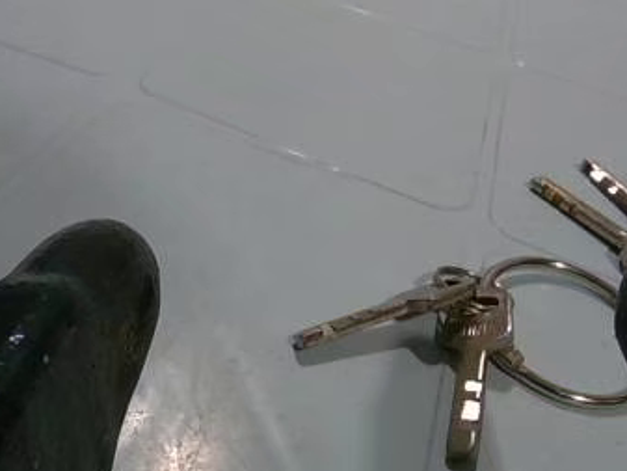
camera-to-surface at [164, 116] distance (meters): 0.209
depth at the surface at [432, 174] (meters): 0.201
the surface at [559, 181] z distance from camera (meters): 0.205
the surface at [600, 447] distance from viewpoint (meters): 0.135
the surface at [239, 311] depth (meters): 0.152
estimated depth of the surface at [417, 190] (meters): 0.193
